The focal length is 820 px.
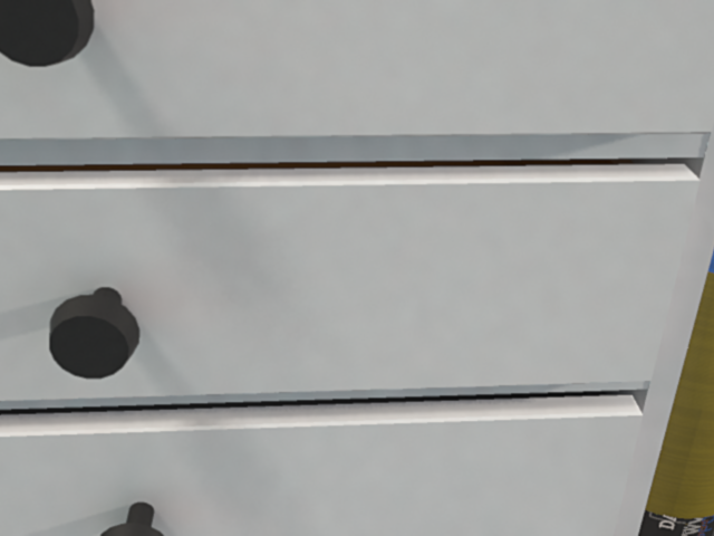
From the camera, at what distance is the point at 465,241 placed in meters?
0.275

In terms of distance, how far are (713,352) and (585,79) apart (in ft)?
0.738

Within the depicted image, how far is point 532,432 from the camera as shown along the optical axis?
32.0 centimetres

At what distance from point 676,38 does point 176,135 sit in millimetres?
152

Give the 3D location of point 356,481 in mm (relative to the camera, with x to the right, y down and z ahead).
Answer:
(0, 85, 326)

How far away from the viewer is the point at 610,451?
0.327m

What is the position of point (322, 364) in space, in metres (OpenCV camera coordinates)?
(-0.012, 0.035, 0.296)

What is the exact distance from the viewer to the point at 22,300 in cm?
27.5

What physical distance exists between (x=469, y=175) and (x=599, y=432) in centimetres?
12.4

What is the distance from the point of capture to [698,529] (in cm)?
46.2

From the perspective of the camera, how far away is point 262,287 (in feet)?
0.914

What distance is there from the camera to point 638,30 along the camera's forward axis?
0.796ft

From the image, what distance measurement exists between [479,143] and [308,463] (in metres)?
0.140

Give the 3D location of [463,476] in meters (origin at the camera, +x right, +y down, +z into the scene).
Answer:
(0.043, 0.083, 0.329)

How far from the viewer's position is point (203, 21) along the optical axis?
23.3cm

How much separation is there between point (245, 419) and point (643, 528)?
10.76 inches

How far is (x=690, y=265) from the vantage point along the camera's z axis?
29.9cm
